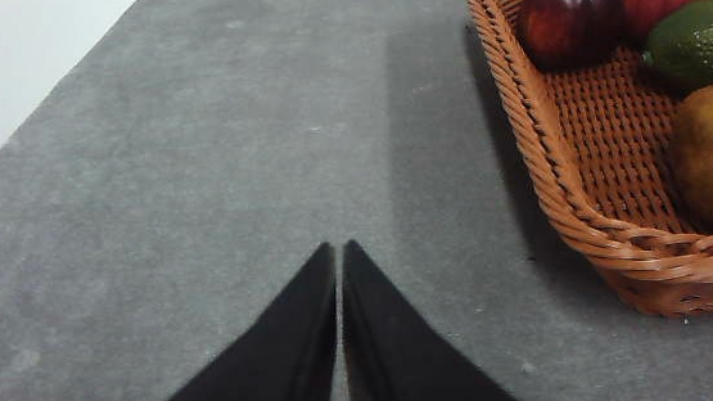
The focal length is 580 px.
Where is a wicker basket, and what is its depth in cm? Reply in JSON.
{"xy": [562, 196], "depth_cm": 21.4}
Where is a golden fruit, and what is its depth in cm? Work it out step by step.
Location: (705, 156)
Edges: (704, 88), (704, 222)
Span in pixels = 222 - 88 = 134 px
Physical span ≈ 6.0 cm
Distance from the camera = focal length * physical span / span in pixels = 580 * 6.0 / 134 = 26.0 cm
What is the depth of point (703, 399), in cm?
20.1
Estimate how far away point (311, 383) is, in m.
0.090
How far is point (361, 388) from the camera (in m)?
0.098
